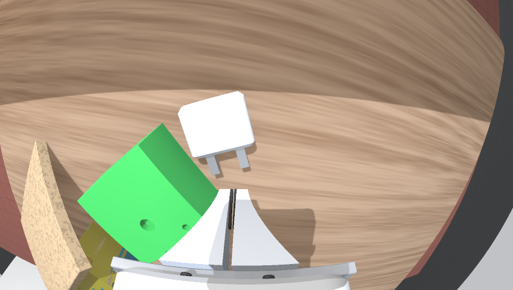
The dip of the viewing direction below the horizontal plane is 68 deg.
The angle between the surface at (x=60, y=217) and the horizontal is 90 deg.
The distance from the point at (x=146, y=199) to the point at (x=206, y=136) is 56 millimetres.
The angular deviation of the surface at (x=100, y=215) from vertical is 90 deg.
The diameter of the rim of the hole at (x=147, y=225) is 11 millimetres.
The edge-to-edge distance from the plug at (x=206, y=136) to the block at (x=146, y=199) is 7 millimetres.
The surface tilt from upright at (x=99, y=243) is 0 deg.
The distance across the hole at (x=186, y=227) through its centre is 5 millimetres.
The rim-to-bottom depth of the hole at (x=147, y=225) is 6 millimetres.
